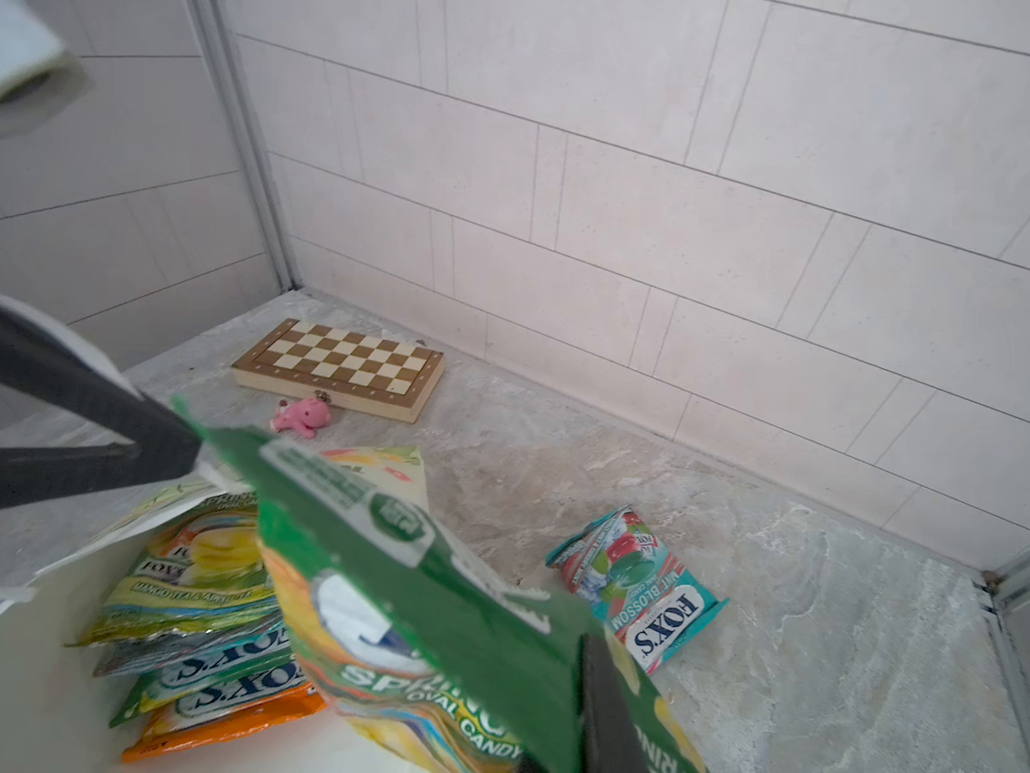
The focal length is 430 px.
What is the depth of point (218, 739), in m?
0.277
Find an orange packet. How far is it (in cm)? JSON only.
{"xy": [174, 731], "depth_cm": 27.9}
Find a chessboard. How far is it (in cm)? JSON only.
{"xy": [380, 377], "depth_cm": 59.3}
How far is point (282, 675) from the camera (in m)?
0.316
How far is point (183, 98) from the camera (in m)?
0.577
